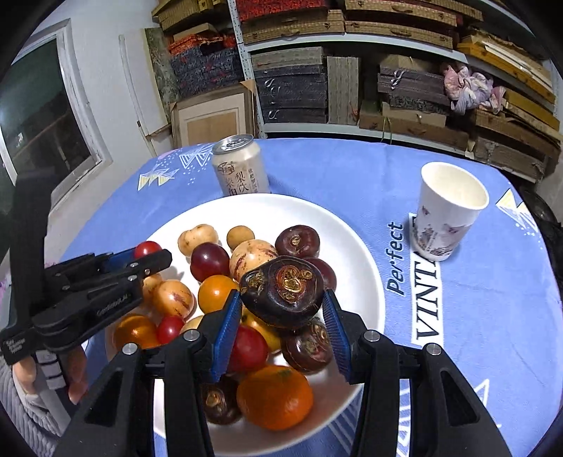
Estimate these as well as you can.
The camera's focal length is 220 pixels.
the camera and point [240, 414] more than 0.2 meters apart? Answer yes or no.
no
